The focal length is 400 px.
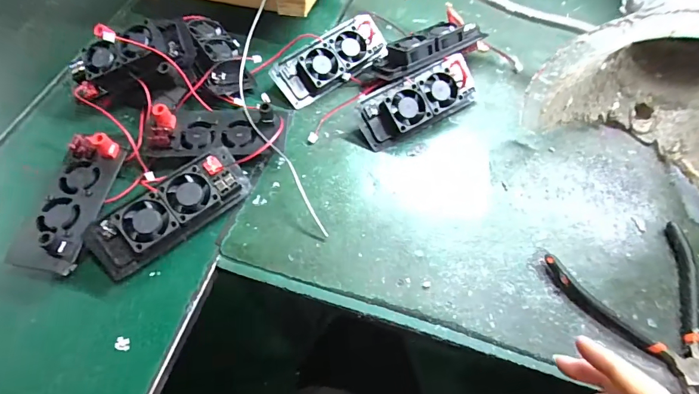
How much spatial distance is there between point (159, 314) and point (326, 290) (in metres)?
0.142

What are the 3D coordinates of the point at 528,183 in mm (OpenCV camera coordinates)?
(179, -13, 396)

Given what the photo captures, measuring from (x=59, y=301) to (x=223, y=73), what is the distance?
269mm

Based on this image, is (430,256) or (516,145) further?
(516,145)

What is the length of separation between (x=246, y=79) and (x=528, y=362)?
1.295 feet

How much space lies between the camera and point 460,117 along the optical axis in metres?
0.444

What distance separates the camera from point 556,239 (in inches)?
14.40

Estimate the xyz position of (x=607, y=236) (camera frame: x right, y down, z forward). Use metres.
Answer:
(0.238, 0.036, 0.366)

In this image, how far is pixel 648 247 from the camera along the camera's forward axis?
0.358 m

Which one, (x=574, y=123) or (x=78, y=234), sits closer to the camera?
(x=78, y=234)

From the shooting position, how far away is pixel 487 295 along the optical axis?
1.121 feet

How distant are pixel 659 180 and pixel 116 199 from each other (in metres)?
0.535

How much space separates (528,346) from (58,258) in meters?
0.397

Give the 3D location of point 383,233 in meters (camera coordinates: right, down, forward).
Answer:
(0.032, 0.034, 0.373)

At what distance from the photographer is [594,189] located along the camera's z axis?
39.1 centimetres

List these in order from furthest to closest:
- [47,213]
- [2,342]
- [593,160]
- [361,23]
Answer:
[361,23]
[593,160]
[47,213]
[2,342]

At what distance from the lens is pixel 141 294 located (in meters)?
0.344

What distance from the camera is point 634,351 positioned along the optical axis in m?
0.314

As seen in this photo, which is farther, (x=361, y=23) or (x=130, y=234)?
(x=361, y=23)

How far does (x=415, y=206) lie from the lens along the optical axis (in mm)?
389

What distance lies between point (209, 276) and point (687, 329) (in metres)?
0.400

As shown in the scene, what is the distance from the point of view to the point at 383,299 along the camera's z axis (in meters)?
0.340

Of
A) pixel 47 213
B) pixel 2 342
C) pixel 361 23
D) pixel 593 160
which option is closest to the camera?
pixel 2 342
